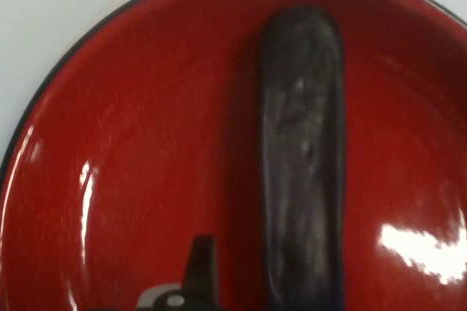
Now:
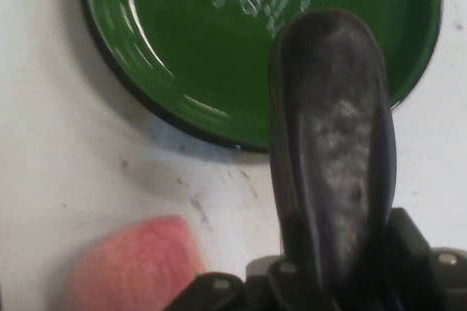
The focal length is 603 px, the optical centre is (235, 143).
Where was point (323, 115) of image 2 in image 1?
moved
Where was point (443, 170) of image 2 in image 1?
out of view
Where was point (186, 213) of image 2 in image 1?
out of view
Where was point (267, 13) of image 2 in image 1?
out of view
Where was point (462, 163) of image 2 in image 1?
out of view
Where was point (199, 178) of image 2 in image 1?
out of view
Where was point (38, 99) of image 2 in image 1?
out of view
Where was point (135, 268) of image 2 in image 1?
out of view
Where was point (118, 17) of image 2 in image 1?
out of view
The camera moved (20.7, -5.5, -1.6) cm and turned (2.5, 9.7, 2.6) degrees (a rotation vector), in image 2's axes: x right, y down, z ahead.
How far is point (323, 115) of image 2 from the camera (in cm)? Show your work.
Match in image 1: it moved, so can't triangulate
Depth by eye: about 16.8 cm
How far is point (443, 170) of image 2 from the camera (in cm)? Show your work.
Match in image 1: out of view, so can't triangulate
Depth by eye: about 38.3 cm
